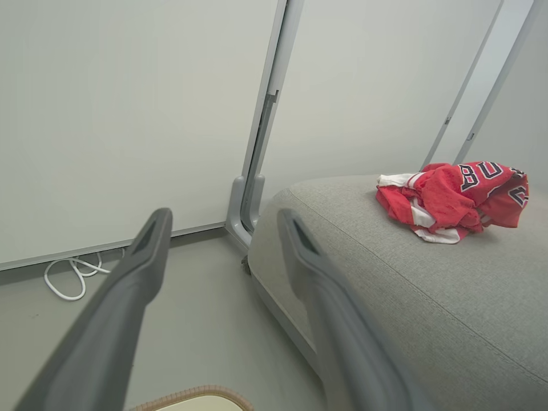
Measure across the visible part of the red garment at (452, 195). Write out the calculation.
True span ≈ 12.3 cm
Opposite edges: (451, 165), (454, 242)
Apparent span = √((454 - 451)² + (242 - 165)²) = 77 px
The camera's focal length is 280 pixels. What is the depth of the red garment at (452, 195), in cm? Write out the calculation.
Distance from the camera = focal length · true span / apparent span = 280 · 12.3 / 77 = 44.7 cm
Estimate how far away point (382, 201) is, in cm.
52.2
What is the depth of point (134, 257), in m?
0.082
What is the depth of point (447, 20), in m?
0.977
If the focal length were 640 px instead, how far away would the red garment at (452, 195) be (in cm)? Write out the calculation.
Distance from the camera = focal length · true span / apparent span = 640 · 12.3 / 77 = 102.2 cm
